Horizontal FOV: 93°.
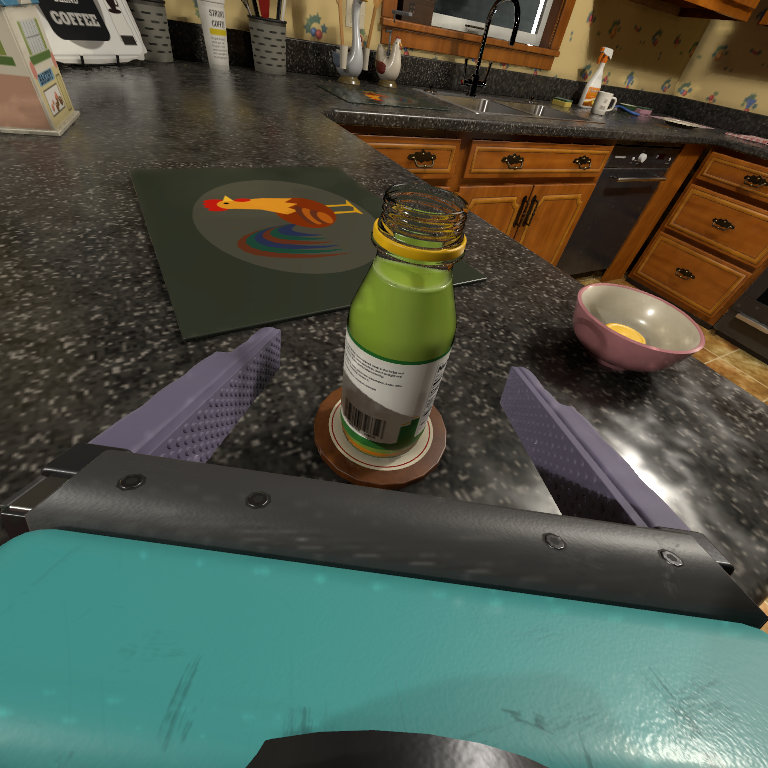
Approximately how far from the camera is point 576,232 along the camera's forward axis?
2.136 metres

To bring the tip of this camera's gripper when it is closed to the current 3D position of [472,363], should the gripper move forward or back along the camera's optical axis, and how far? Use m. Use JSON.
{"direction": "forward", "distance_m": 0.116}

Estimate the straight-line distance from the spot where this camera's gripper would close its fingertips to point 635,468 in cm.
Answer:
19.7

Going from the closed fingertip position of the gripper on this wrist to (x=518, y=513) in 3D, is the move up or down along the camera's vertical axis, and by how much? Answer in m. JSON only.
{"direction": "down", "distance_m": 0.037}

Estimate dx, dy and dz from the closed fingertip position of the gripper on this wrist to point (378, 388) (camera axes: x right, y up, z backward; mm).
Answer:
(-8, -12, 21)

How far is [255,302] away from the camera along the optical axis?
33.7cm

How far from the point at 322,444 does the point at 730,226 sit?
9.586ft

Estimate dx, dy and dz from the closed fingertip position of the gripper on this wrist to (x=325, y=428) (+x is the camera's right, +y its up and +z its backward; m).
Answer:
(-0.045, -0.039, -0.035)

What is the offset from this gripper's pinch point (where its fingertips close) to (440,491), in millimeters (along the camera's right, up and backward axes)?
(30, -77, -21)

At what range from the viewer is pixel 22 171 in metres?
0.486

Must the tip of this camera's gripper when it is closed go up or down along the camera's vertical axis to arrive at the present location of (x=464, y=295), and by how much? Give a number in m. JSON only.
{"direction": "up", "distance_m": 0.089}

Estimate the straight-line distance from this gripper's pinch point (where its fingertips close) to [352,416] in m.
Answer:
0.038

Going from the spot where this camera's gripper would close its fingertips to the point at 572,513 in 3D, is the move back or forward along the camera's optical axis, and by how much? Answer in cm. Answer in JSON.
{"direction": "back", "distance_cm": 8.1}

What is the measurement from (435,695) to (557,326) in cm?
39.8

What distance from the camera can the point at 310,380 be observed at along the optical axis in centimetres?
28.3

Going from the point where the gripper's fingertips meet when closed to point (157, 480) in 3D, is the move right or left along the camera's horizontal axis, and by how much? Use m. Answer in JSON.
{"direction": "left", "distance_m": 0.050}

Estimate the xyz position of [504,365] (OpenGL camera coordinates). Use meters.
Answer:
(0.108, 0.017, -0.328)

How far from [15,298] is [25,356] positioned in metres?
0.084

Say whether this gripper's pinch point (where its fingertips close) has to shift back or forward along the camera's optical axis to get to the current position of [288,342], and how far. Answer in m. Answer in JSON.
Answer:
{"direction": "forward", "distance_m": 0.103}

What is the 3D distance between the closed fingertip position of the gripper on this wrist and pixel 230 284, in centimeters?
22.8
